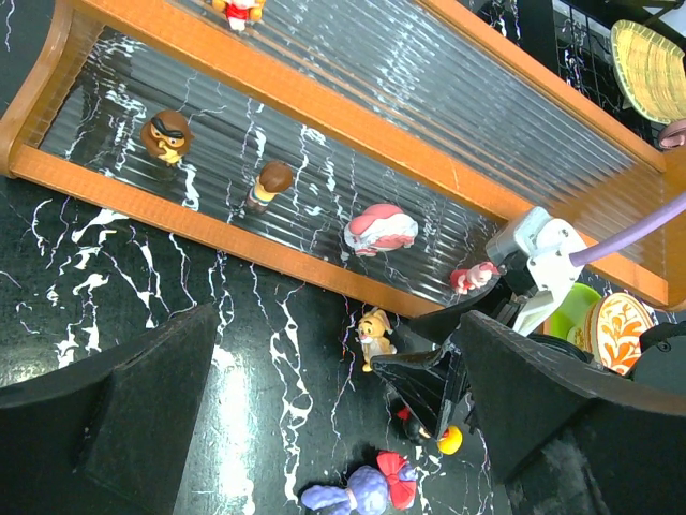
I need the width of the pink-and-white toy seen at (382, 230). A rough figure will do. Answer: 4 cm
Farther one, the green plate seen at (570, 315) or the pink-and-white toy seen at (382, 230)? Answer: the green plate
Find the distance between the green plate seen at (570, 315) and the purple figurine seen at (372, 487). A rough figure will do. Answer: 32 cm
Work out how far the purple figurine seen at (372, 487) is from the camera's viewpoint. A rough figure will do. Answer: 32 cm
